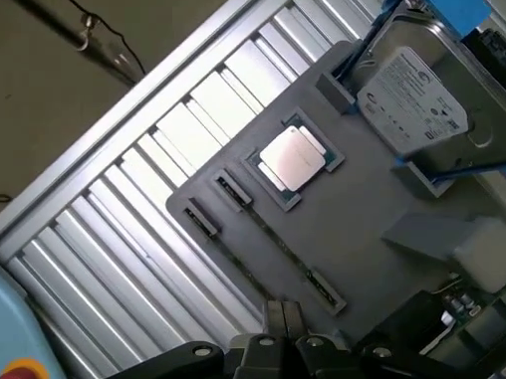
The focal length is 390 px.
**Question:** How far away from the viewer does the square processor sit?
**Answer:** Roughly 312 millimeters.

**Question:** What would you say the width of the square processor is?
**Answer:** Roughly 47 millimeters.

